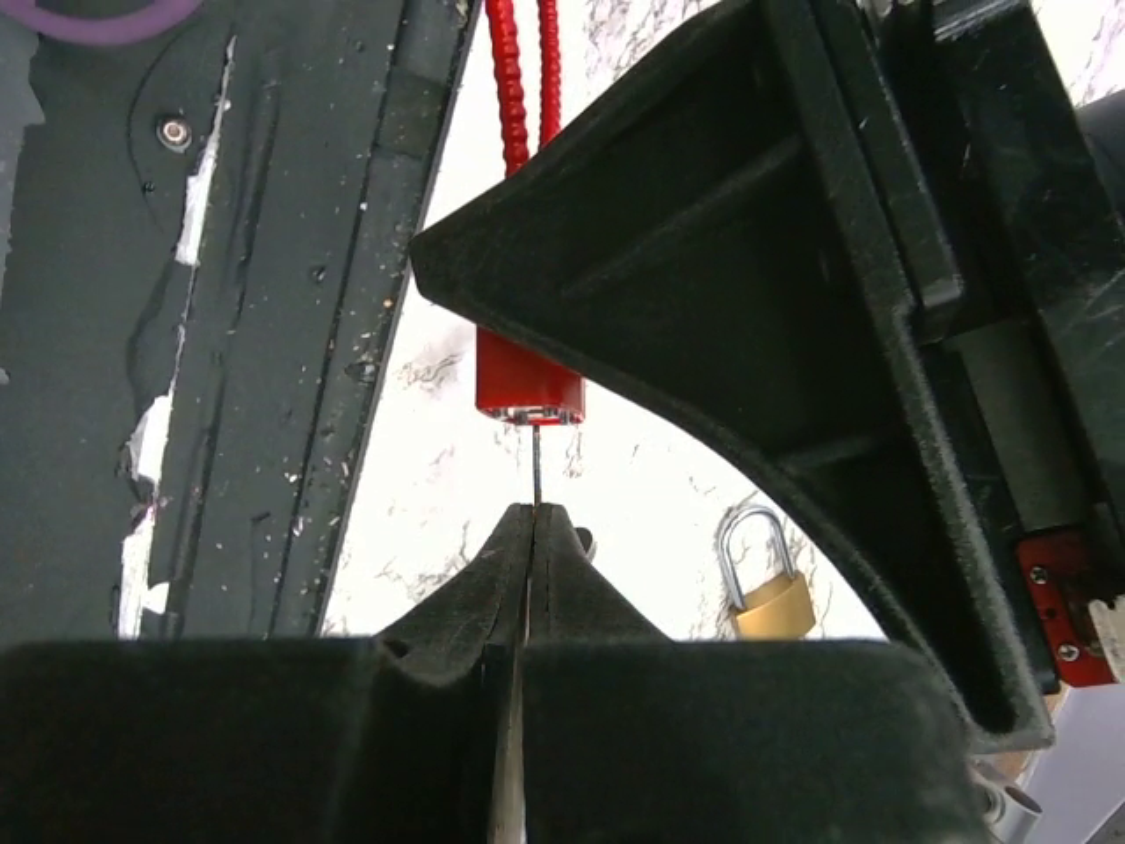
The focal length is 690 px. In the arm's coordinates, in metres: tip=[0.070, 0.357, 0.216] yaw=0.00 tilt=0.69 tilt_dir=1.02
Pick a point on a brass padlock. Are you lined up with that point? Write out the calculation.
Brass padlock: at (776, 611)
Spot straight below the gripper: (384, 354)
Error right in the picture ≈ 0.235 m
Error up in the picture ≈ -0.190 m
Picture right, in the arm's axes = (cos(yaw), sin(yaw)) = (cos(0.00), sin(0.00)) = (1.000, 0.000)
Picture up, in the arm's axes = (-sin(yaw), cos(yaw)) = (0.000, 1.000)
Move = error right × picture right + error up × picture up = 0.235 × (1.000, 0.000) + (-0.190) × (0.000, 1.000) = (0.235, -0.190) m
New position = tip + move = (0.070, 0.357) + (0.235, -0.190) = (0.305, 0.167) m
Length of the move = √(0.235² + (-0.190)²) = 0.302 m
Lined up (within 0.02 m)? 0.302 ≥ 0.02, so no
